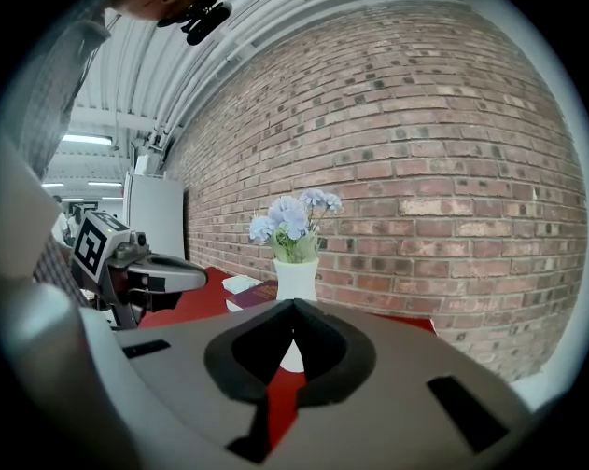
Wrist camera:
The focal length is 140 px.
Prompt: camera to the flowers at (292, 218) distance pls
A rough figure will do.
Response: approx. 21 cm

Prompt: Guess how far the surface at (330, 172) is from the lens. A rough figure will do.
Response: approx. 46 cm

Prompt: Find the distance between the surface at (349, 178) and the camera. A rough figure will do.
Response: approx. 42 cm

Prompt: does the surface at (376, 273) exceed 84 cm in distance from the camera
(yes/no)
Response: no

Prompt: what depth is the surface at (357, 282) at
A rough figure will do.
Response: approx. 43 cm

